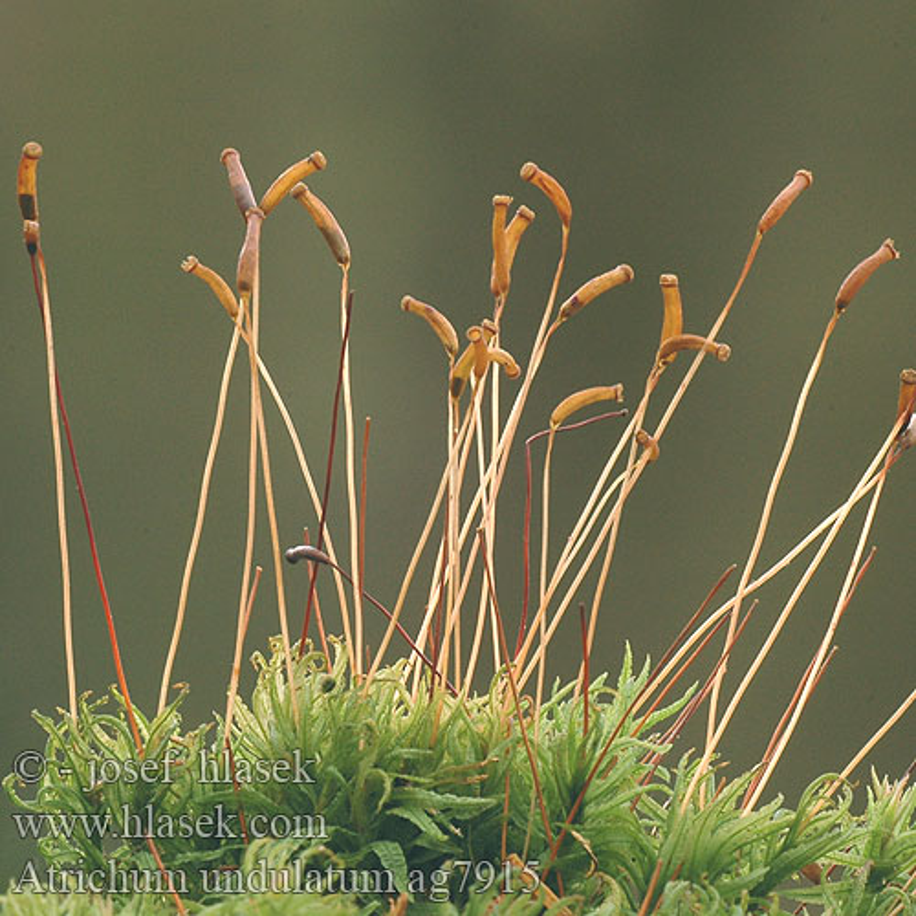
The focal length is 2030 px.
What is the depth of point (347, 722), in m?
0.084
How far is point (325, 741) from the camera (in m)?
0.085
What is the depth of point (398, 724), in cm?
8.5
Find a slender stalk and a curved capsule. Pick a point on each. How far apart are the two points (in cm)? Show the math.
Slender stalk: at (90, 530), depth ≈ 8.2 cm
Curved capsule: at (501, 246), depth ≈ 8.8 cm
Difference across the image ≈ 2.1 cm
Depth difference = 8.8 − 8.2 = 0.6 cm
Distance = √(difference across the image² + depth difference²) = √(2.1² + 0.6²) = 2.2 cm
